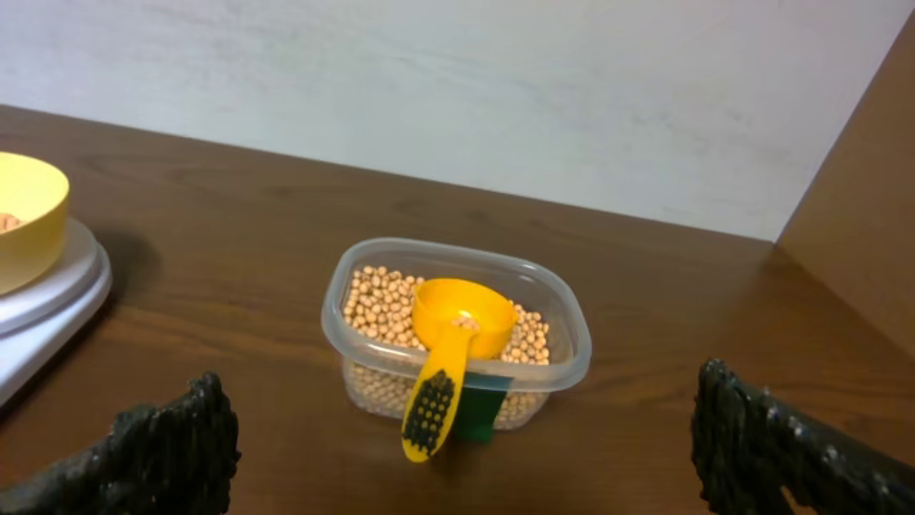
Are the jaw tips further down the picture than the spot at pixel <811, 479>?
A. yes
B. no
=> B
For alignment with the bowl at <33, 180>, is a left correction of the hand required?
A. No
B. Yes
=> B
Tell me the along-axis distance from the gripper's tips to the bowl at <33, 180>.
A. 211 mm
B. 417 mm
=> A
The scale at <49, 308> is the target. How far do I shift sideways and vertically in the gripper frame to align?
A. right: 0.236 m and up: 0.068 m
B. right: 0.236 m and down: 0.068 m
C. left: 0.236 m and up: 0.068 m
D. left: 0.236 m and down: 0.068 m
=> D
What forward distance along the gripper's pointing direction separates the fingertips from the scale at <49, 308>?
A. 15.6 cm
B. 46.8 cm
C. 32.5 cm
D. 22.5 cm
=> A
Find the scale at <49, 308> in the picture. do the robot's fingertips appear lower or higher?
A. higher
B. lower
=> B
